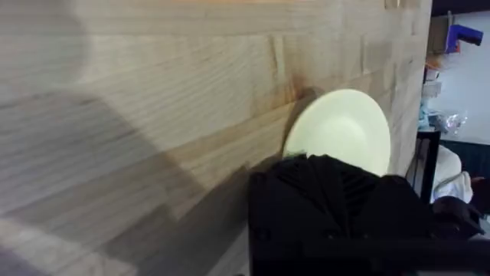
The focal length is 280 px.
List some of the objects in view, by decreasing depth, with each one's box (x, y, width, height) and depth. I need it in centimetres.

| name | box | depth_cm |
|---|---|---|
| clear plastic bag | [428, 110, 40, 26] | 214.3 |
| blue plastic tool | [446, 25, 37, 29] | 196.6 |
| white cloth | [431, 146, 42, 57] | 147.2 |
| pale yellow plate | [283, 90, 107, 86] | 20.2 |

